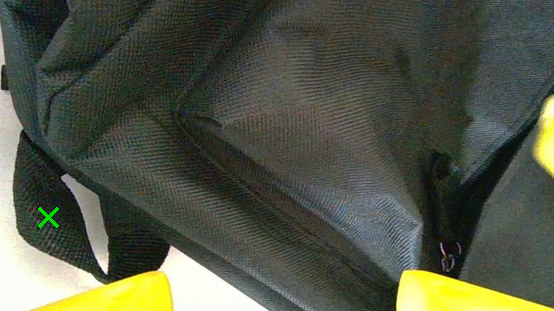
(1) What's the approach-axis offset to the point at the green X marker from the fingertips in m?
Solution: 0.030
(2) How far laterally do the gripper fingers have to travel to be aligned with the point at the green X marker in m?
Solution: 0.075 to the left
